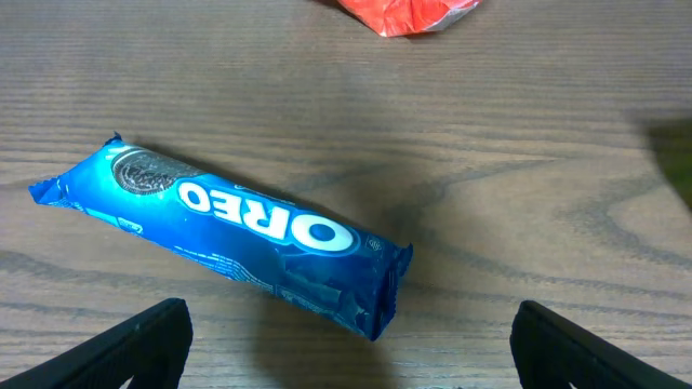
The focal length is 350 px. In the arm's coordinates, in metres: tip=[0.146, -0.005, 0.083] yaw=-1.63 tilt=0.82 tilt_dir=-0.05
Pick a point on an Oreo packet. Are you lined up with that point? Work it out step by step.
Oreo packet: pixel (261, 239)
Going straight down, the gripper lands at: (347, 322)
Gap right in the image ≈ -0.040 m
Gap up in the image ≈ 0.036 m
Image right, in the arm's axes = (cos(yaw), sin(yaw)) = (cos(-1.63), sin(-1.63)) = (-0.059, -0.998)
Image up, in the arm's axes = (-sin(yaw), cos(yaw)) = (0.998, -0.059)
Move = gap right × image right + gap up × image up = -0.040 × (-0.059, -0.998) + 0.036 × (0.998, -0.059) = (0.038, 0.038) m
New position = tip + move = (0.146, -0.005) + (0.038, 0.038) = (0.184, 0.033) m
Distance to move = √(0.038² + 0.038²) = 0.054 m
Lined up (within 0.02 m)? 0.054 ≥ 0.02, so no
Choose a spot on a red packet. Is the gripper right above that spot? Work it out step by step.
Red packet: pixel (397, 17)
Going straight down, the gripper lands at: (347, 322)
Gap right in the image ≈ 0.033 m
Gap up in the image ≈ 0.195 m
Image right, in the arm's axes = (cos(yaw), sin(yaw)) = (cos(-1.63), sin(-1.63)) = (-0.059, -0.998)
Image up, in the arm's axes = (-sin(yaw), cos(yaw)) = (0.998, -0.059)
Move = gap right × image right + gap up × image up = 0.033 × (-0.059, -0.998) + 0.195 × (0.998, -0.059) = (0.193, -0.044) m
New position = tip + move = (0.146, -0.005) + (0.193, -0.044) = (0.339, -0.049) m
Distance to move = √(0.193² + (-0.044)²) = 0.198 m
Lined up (within 0.02 m)? 0.198 ≥ 0.02, so no
